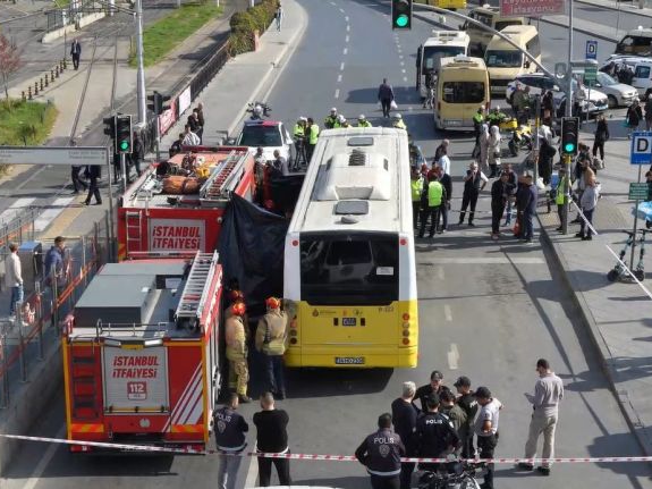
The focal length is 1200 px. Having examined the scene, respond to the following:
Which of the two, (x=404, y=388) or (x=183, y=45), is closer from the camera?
(x=404, y=388)

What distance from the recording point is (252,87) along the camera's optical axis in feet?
170

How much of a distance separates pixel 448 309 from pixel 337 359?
4955 millimetres

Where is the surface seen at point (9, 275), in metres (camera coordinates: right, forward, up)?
(-6.09, 23.23, -0.59)

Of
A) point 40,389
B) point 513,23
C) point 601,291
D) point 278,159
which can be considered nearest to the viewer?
point 40,389

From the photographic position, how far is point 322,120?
43640mm

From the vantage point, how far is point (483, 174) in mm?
32377

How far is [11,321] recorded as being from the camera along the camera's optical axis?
18510 millimetres

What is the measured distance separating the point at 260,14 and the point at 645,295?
48.0 meters

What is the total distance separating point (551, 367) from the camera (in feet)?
64.9

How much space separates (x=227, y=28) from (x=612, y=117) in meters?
36.6

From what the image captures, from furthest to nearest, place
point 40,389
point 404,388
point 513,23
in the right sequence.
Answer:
point 513,23
point 40,389
point 404,388

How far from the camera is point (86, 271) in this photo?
73.3ft

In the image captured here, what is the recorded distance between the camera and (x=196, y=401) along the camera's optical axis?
51.7 feet

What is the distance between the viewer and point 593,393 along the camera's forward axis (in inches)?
736

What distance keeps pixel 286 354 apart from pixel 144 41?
53757mm

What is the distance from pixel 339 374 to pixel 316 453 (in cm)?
308

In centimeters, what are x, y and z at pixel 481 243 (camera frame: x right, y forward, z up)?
(361, 2777, 3)

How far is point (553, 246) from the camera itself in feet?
87.8

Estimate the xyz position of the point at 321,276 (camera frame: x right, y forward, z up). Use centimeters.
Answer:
(-7, 1835, -49)

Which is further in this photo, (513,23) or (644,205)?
(513,23)

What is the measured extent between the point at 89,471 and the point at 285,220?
6.88 m
